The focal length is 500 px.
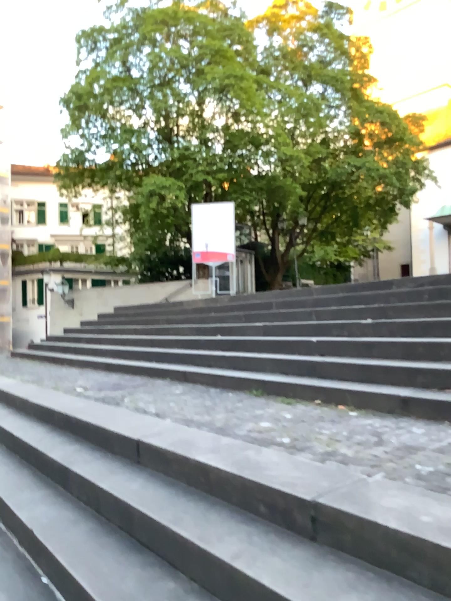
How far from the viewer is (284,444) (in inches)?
93.9

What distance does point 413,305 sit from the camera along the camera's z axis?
4371mm

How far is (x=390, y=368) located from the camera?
3.69 m

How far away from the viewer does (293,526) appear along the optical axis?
6.00 ft

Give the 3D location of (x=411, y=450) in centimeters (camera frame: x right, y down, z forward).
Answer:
(88, 74, 235)

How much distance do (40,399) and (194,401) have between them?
141 centimetres

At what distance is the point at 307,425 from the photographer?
9.64ft

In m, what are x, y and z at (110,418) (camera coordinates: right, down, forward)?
(-0.75, 0.81, 3.25)

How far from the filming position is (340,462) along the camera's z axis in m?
2.17

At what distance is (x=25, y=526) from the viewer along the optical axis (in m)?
2.41

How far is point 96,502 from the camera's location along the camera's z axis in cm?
249

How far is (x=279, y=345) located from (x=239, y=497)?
115 inches

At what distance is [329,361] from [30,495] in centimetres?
254

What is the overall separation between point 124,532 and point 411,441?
4.86 ft

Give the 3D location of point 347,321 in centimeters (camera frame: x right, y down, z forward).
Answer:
(117, 26, 472)

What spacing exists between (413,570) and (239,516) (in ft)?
2.50

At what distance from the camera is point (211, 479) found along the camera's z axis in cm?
221
